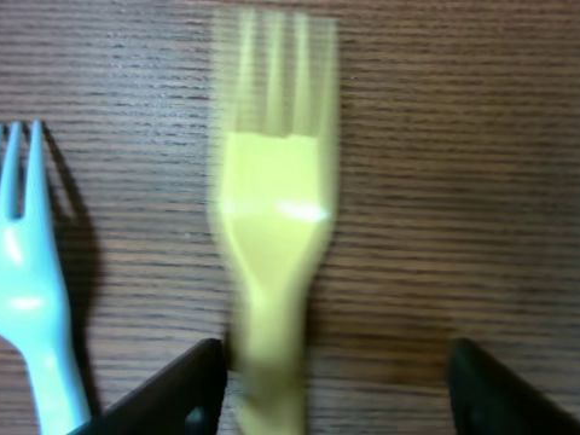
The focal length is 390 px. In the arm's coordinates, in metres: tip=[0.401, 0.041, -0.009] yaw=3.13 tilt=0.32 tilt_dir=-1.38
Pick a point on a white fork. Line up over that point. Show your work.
White fork: at (10, 284)
Going straight down, the gripper lands at: (337, 348)
Error right in the picture ≈ -0.075 m
Error up in the picture ≈ 0.017 m
Picture right, in the arm's axes = (cos(yaw), sin(yaw)) = (cos(3.13), sin(3.13)) = (-1.000, 0.012)
Picture up, in the arm's axes = (-sin(yaw), cos(yaw)) = (-0.012, -1.000)
Move = error right * picture right + error up * picture up = -0.075 * (-1.000, 0.012) + 0.017 * (-0.012, -1.000) = (0.075, -0.018) m
New position = tip + move = (0.401, 0.041) + (0.075, -0.018) = (0.476, 0.023) m
Distance to move = sqrt(0.075^2 + (-0.018)^2) = 0.077 m
Lined up before the move (within 0.02 m)? 0.077 >= 0.02, so no
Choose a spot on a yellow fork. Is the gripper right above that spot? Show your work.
Yellow fork: at (276, 46)
Going straight down, the gripper lands at: (337, 348)
Error right in the picture ≈ -0.015 m
Error up in the picture ≈ 0.073 m
Picture right, in the arm's axes = (cos(yaw), sin(yaw)) = (cos(3.13), sin(3.13)) = (-1.000, 0.012)
Picture up, in the arm's axes = (-sin(yaw), cos(yaw)) = (-0.012, -1.000)
Move = error right * picture right + error up * picture up = -0.015 * (-1.000, 0.012) + 0.073 * (-0.012, -1.000) = (0.014, -0.073) m
New position = tip + move = (0.401, 0.041) + (0.014, -0.073) = (0.415, -0.032) m
Distance to move = sqrt(0.014^2 + (-0.073)^2) = 0.074 m
Lined up (within 0.02 m)? 0.074 >= 0.02, so no
